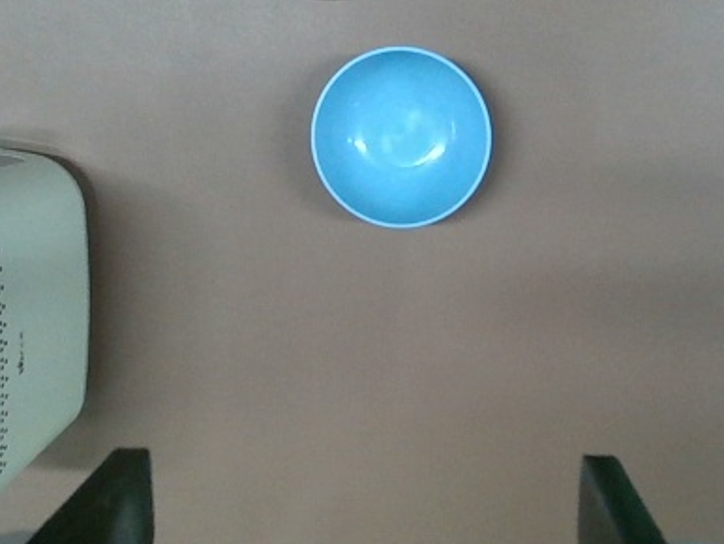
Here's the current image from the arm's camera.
Input: How far away is the blue bowl at column 400, row 122 from the hand's fingertips? Tell me briefly.
Output: Roughly 442 millimetres.
